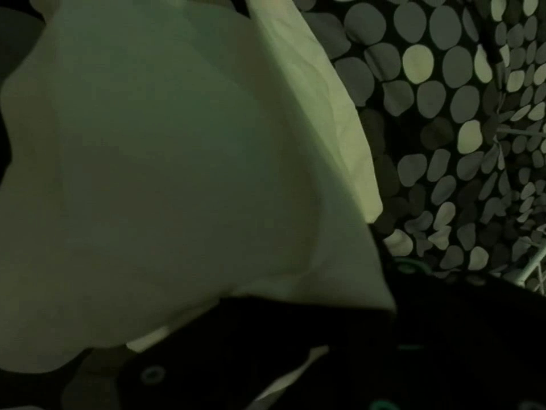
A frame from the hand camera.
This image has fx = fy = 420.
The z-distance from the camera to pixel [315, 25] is 14.9 inches.
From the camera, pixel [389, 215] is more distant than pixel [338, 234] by 13.9 inches.
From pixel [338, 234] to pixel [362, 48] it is 12.9 inches.
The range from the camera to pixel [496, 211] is 23.6 inches.
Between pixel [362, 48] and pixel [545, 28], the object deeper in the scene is pixel [545, 28].
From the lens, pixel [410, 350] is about 3.7 inches away.
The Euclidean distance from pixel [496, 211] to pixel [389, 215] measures 9.1 inches.
